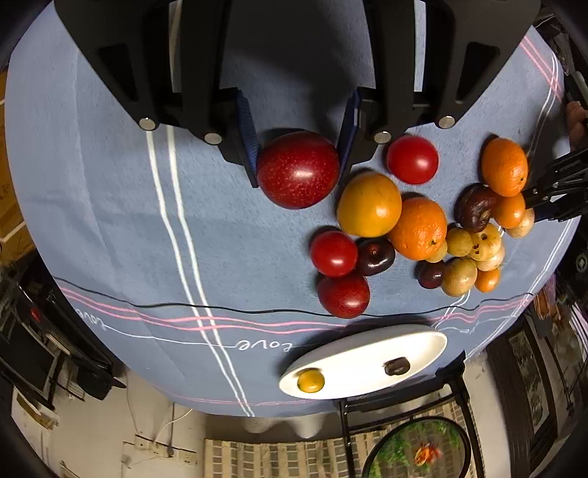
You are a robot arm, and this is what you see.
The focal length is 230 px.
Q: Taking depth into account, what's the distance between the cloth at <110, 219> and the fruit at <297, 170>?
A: About 5.8 inches
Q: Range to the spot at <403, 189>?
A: About 5.6 inches
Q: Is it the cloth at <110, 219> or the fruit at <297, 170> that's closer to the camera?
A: The fruit
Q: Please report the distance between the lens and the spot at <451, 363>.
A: About 17.7 inches
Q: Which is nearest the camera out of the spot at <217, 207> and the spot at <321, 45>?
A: The spot at <321, 45>
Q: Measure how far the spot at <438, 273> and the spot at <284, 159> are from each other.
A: About 6.7 inches
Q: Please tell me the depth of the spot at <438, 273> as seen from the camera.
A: About 6.9 inches
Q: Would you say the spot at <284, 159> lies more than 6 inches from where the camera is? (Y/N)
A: N
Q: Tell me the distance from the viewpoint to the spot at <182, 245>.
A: About 6.0 inches
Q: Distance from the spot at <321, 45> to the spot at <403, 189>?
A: About 4.2 inches
